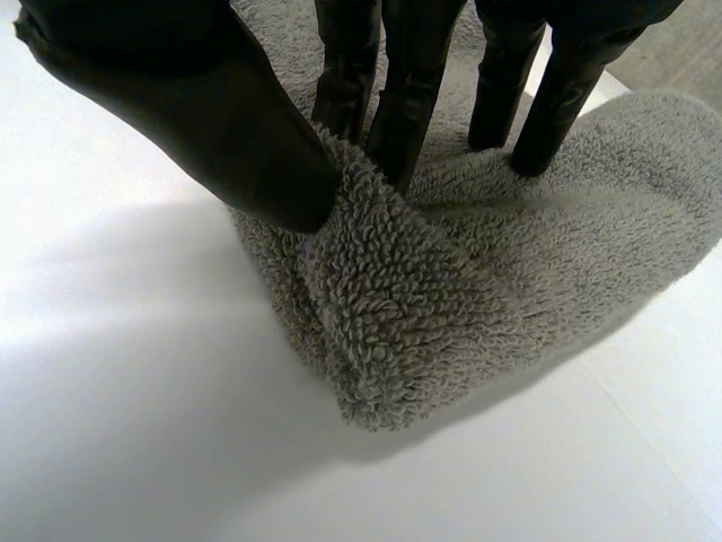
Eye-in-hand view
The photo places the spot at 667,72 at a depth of 57.4cm.
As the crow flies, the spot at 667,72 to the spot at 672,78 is 1.1cm.
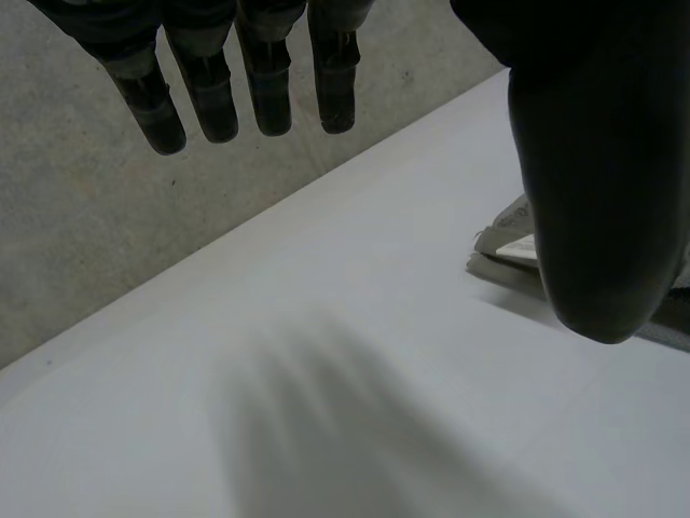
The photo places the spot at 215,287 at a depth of 46.3cm.
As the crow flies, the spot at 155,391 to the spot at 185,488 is 11.9cm.
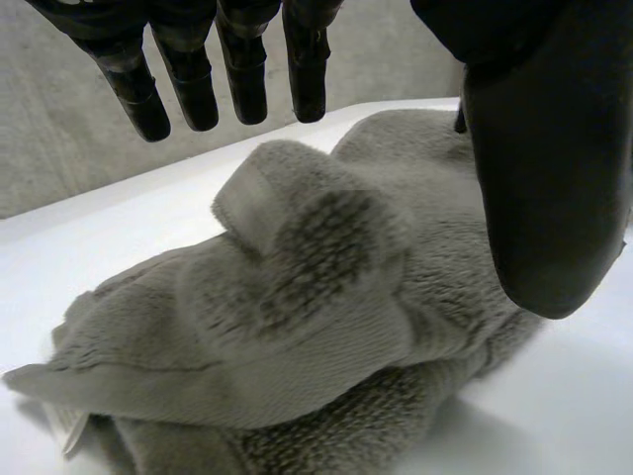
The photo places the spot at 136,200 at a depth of 48.3cm.
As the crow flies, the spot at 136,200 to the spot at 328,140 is 30.9cm.
